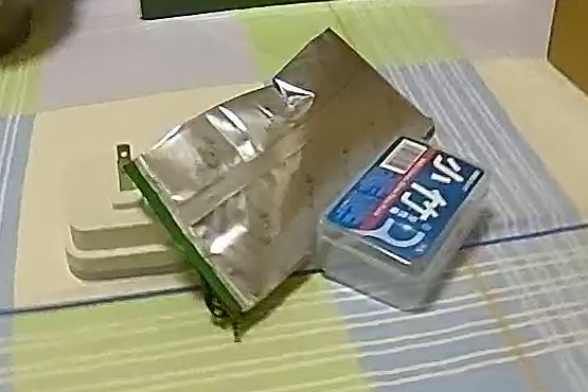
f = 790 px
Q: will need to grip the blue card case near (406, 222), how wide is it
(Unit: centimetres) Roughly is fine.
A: Approx. 6 centimetres
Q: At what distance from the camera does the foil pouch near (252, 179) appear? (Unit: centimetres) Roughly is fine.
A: Approx. 35 centimetres
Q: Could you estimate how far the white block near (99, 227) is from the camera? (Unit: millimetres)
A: Approx. 352 millimetres
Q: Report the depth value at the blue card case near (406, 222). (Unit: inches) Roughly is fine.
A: Approx. 14 inches
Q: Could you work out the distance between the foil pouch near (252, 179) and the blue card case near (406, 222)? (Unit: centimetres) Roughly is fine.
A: Approx. 7 centimetres
